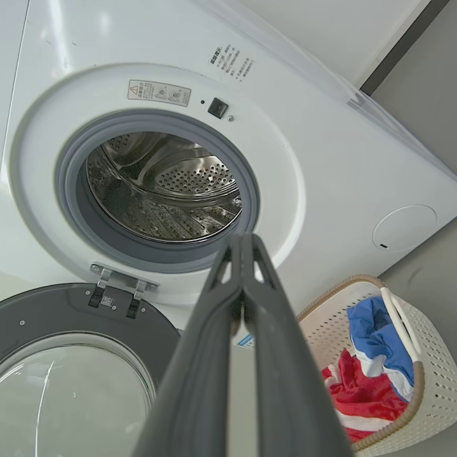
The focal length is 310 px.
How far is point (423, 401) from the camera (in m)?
0.374
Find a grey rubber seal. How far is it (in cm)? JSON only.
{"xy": [145, 254], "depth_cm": 64.9}
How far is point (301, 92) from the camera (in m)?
0.402
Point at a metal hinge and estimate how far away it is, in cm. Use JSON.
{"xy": [114, 281], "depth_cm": 64.2}
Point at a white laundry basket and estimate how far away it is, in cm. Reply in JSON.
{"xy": [435, 408], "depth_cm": 39.4}
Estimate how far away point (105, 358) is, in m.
0.563
